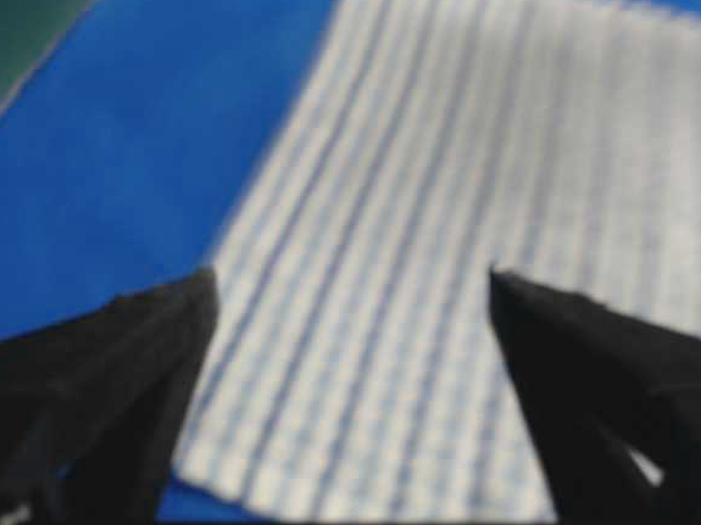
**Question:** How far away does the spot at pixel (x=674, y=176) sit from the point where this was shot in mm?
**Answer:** 394 mm.

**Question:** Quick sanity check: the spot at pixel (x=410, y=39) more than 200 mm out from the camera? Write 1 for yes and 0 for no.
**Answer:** 1

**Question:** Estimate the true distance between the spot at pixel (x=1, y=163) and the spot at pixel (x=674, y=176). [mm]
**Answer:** 333 mm.

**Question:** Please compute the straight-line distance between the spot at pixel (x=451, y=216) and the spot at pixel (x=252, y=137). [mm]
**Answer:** 108 mm.

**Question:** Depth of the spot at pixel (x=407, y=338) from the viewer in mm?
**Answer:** 331 mm.

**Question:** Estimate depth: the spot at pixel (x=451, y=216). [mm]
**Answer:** 370 mm.

